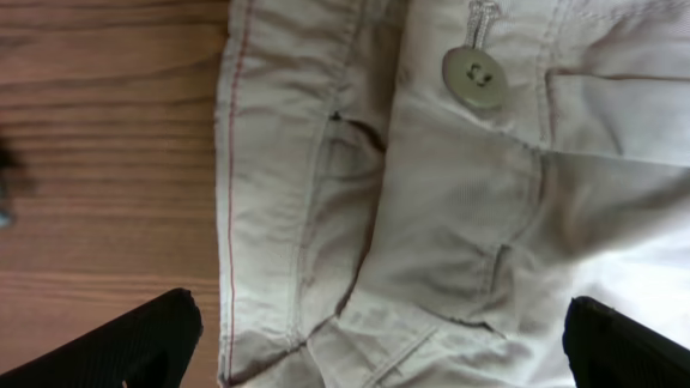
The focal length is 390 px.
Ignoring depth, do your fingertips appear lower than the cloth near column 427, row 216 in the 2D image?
yes

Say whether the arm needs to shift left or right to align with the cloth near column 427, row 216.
right

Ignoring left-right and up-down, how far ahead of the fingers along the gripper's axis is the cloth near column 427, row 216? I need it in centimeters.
6.2

